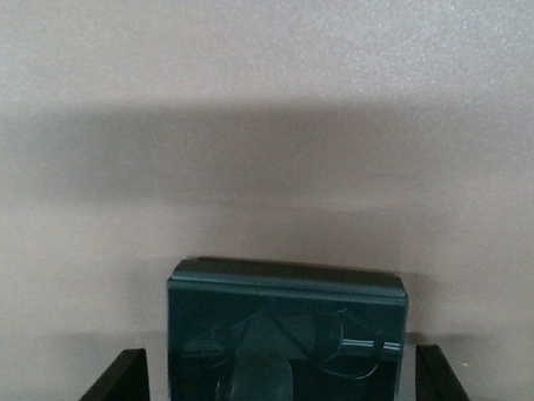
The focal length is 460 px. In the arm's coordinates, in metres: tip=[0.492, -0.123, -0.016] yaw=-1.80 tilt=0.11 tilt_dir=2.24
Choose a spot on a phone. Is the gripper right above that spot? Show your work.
Phone: pixel (287, 378)
Where the gripper would land: (282, 355)
Offset right in the picture ≈ 0.005 m
Offset up in the picture ≈ 0.007 m (measured in the arm's xy plane; from this camera angle, the point appears below the landing spot)
Picture right, in the arm's axes = (cos(yaw), sin(yaw)) = (cos(-1.80), sin(-1.80)) = (-0.227, -0.974)
Picture up, in the arm's axes = (-sin(yaw), cos(yaw)) = (0.974, -0.227)
Move = offset right × picture right + offset up × picture up = 0.005 × (-0.227, -0.974) + 0.007 × (0.974, -0.227) = (0.006, -0.006) m
New position = tip + move = (0.492, -0.123) + (0.006, -0.006) = (0.498, -0.129) m
Length of the move = √(0.006² + (-0.006)²) = 0.008 m
Lined up (within 0.02 m)? 0.008 < 0.02, so yes
